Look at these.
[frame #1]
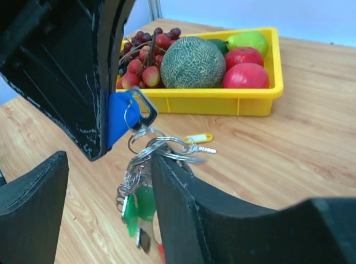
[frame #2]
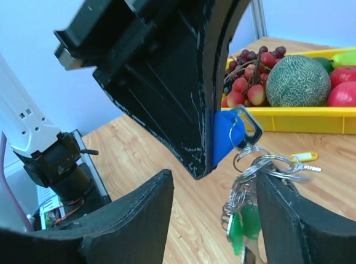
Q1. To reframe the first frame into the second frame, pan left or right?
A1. left

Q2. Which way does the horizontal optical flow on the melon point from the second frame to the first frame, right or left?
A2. left

